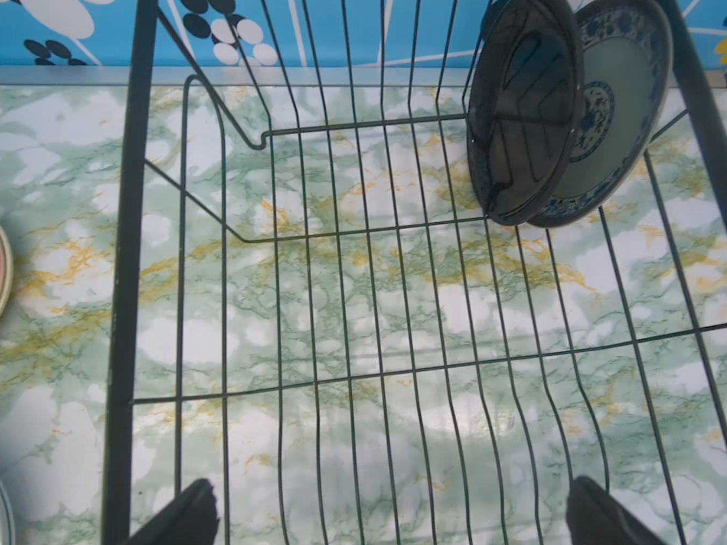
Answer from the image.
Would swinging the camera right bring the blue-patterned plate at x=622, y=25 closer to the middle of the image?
yes
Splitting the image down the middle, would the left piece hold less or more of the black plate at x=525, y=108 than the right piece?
less
